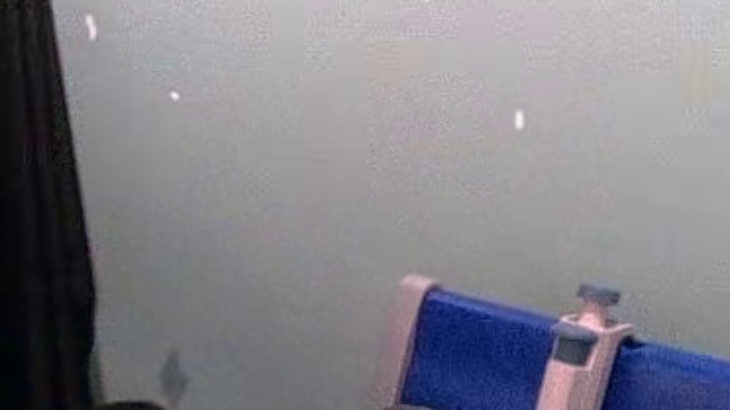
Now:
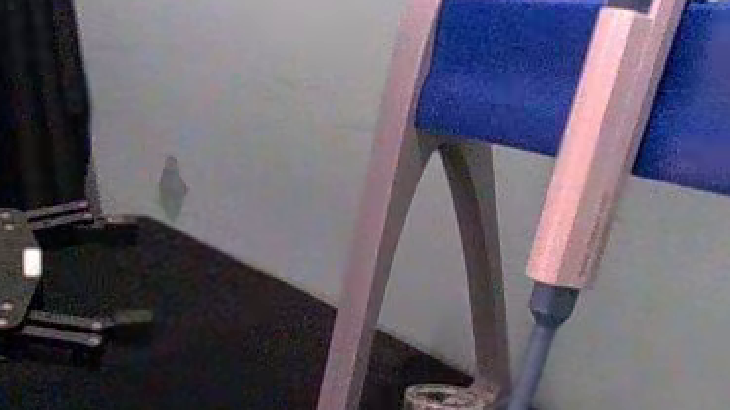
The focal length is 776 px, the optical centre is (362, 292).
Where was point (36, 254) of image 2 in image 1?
out of view
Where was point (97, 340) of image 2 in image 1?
out of view
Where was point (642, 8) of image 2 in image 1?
[581, 363]
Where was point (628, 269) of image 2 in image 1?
out of view
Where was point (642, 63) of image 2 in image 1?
[584, 402]
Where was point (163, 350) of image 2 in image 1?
out of view
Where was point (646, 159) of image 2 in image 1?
out of view
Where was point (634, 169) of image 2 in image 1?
out of view
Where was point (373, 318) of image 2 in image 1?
out of view
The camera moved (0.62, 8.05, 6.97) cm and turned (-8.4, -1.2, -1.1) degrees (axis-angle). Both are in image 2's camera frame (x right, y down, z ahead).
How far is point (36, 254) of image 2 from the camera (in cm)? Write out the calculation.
Same point in image 1: out of view, so can't triangulate
Depth by eye ≈ 38.9 cm
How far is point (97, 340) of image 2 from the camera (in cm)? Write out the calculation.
Same point in image 1: out of view, so can't triangulate
Depth by eye ≈ 36.2 cm
